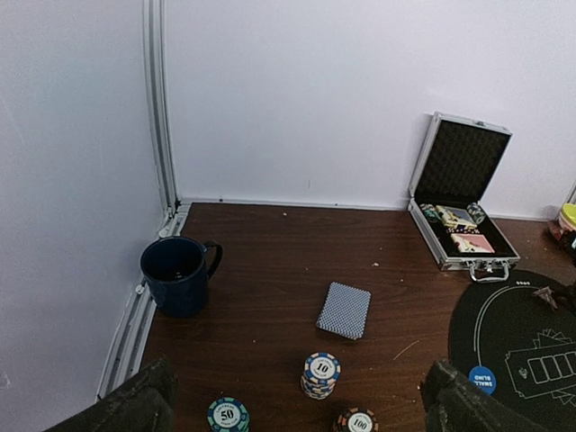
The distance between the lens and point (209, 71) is 503 millimeters.
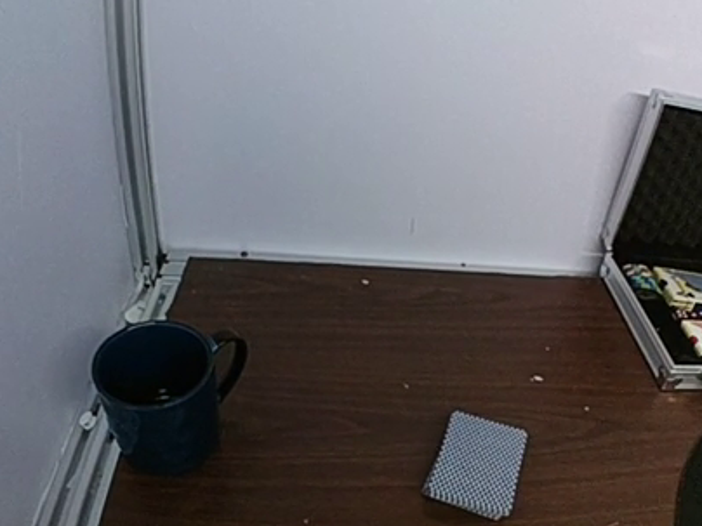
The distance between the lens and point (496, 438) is 440 millimeters.
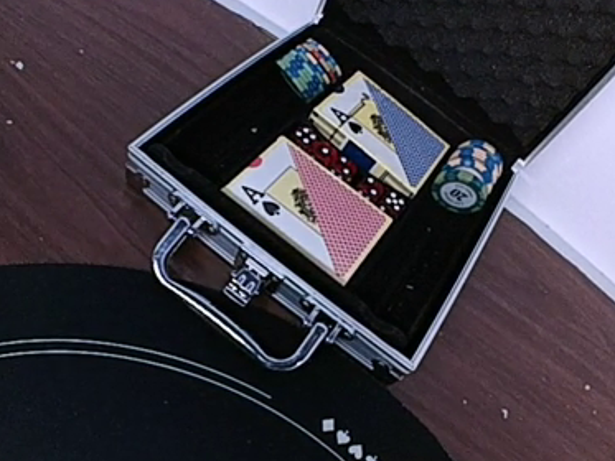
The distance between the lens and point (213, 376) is 288 millimeters.
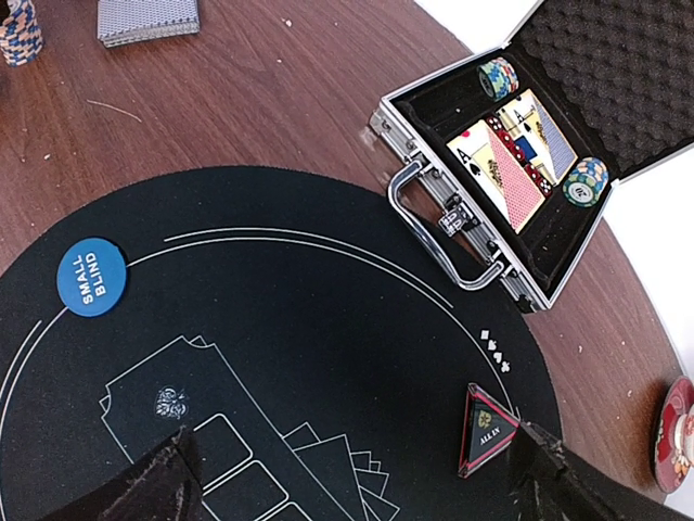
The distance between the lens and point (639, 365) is 326 millimeters.
